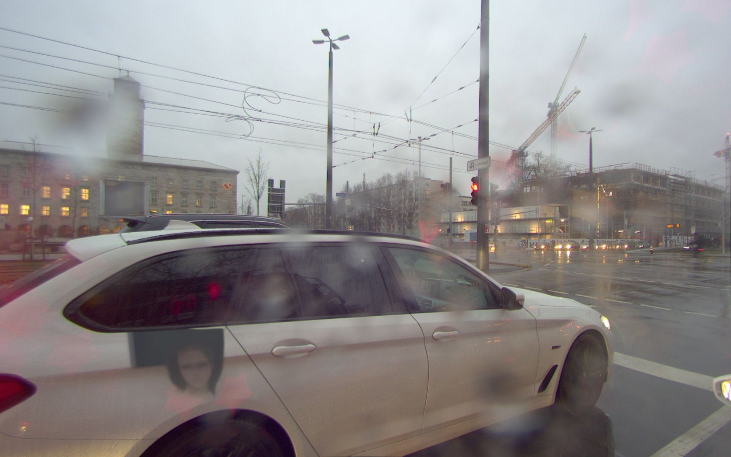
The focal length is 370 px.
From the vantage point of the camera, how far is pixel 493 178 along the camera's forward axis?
1444cm

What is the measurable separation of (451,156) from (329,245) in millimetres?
13619

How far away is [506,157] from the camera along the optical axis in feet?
46.8

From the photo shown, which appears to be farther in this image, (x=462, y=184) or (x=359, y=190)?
(x=359, y=190)

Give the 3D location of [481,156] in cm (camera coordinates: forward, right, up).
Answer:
(1456, 439, 280)

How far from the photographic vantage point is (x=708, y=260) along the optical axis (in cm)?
2283

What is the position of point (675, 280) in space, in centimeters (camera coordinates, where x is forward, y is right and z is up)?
(1136, 933, -144)

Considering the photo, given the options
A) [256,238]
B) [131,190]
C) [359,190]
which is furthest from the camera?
[131,190]

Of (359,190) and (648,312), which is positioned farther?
(359,190)

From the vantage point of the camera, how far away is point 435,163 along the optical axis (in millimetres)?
15159

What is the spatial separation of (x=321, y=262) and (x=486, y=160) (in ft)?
43.7

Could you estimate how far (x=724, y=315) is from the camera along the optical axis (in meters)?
6.97

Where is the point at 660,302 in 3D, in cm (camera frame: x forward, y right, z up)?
(802, 626, -146)

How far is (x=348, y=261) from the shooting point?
7.73 feet

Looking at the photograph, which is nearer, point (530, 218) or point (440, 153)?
point (440, 153)

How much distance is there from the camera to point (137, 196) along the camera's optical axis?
47445 millimetres

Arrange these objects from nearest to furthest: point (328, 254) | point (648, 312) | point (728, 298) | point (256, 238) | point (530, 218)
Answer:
point (256, 238), point (328, 254), point (648, 312), point (728, 298), point (530, 218)

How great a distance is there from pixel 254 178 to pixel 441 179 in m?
11.6

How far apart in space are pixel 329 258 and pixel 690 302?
30.1ft

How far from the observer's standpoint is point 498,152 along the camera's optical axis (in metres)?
14.2

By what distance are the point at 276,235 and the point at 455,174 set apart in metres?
13.8

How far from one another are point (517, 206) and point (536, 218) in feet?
16.7

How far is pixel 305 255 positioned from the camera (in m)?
2.16
